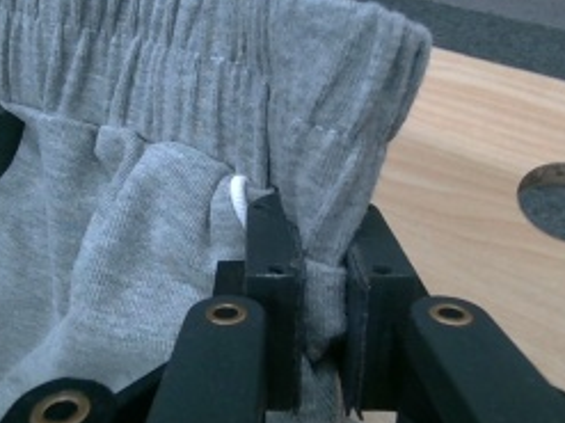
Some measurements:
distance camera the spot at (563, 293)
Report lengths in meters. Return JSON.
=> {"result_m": 0.217}
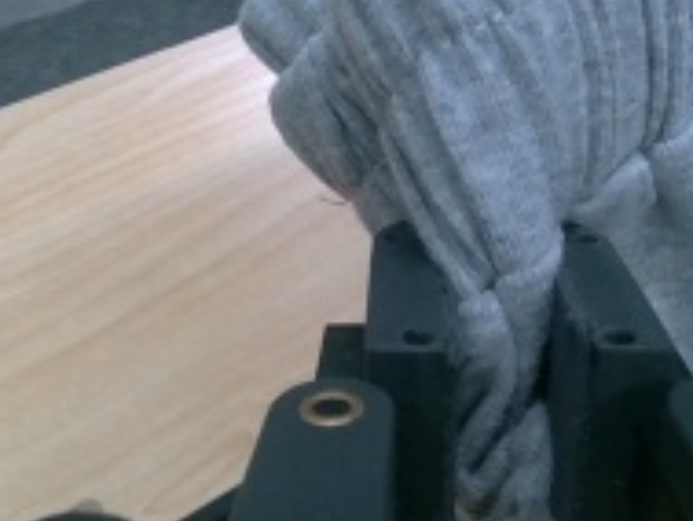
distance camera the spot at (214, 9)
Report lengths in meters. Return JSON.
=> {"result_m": 1.385}
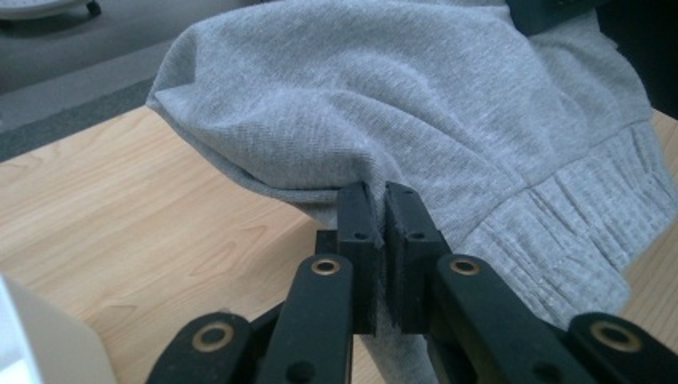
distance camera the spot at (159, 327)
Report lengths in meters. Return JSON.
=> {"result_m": 0.218}
